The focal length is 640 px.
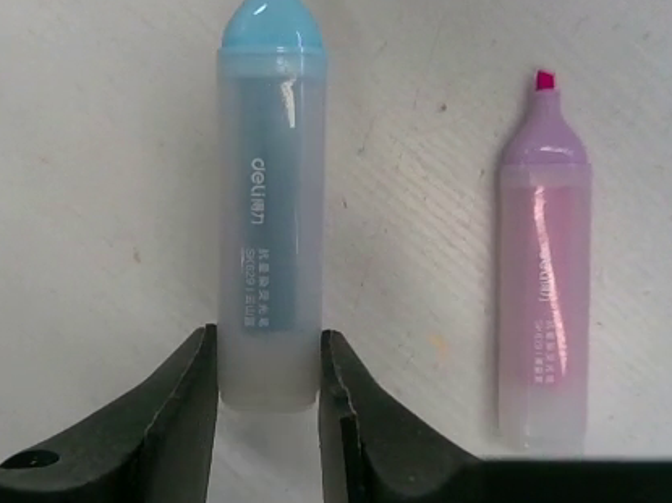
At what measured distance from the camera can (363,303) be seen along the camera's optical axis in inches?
7.33

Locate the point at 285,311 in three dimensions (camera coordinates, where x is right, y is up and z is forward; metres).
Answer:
(-0.011, -0.013, 0.133)

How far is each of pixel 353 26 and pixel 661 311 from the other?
0.119m

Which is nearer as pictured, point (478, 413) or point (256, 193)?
point (256, 193)

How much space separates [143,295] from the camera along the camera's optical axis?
0.188 m

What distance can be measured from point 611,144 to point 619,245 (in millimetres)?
28

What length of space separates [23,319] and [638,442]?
187mm

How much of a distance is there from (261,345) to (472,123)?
0.093m

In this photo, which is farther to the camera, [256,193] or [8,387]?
[8,387]

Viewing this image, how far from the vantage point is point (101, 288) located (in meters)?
0.189

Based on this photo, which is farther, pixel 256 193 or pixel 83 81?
pixel 83 81

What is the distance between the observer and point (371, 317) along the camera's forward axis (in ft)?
0.611

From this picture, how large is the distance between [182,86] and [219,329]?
84 millimetres

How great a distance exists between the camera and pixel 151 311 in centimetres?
18.8

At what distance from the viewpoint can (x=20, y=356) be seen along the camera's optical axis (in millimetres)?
190

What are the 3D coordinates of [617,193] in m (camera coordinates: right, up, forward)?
(0.079, 0.016, 0.183)

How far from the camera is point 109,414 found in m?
0.090

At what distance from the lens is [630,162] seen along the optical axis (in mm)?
183

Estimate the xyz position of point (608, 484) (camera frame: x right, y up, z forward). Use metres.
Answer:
(0.014, -0.012, 0.034)

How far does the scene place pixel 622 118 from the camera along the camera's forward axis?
18.3 centimetres

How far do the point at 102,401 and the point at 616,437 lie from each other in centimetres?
15.3
